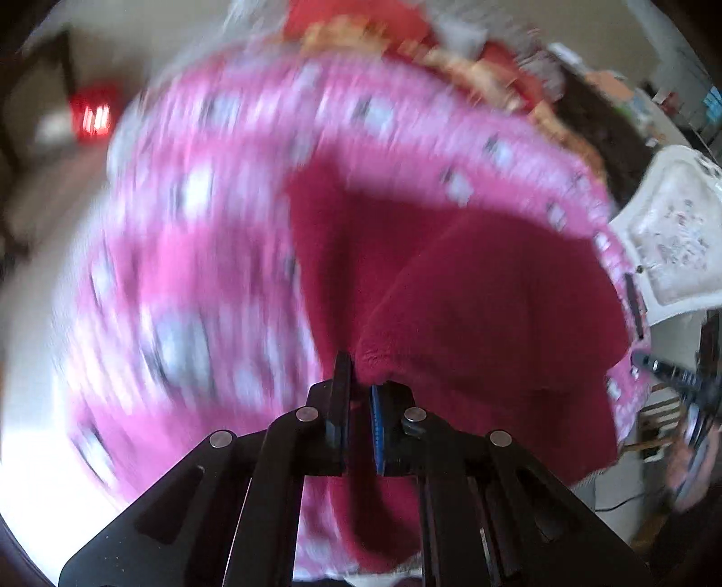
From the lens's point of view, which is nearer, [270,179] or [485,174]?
[270,179]

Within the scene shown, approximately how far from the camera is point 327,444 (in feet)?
0.24

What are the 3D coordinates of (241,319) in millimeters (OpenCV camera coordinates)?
(-79, 16, 177)

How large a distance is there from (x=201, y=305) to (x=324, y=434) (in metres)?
0.14

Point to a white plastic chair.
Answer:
(673, 234)

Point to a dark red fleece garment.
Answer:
(488, 307)

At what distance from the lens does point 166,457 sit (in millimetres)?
122

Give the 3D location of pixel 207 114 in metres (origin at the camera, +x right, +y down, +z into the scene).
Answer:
(-0.178, -0.215, 0.242)

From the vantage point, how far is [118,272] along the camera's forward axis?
16.7cm

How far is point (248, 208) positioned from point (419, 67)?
1.239 ft

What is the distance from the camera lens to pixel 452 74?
0.35 m

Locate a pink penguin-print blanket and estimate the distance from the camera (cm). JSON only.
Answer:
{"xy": [202, 234], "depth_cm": 18.6}

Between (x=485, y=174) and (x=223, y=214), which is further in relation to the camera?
(x=485, y=174)

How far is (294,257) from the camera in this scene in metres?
0.21

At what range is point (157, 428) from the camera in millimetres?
127

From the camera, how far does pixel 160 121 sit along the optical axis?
0.23 meters

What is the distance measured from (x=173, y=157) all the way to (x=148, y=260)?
0.13m

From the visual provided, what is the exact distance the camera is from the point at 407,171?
0.29m

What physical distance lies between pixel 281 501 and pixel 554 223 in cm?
46.1

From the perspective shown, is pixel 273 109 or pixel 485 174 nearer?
pixel 273 109
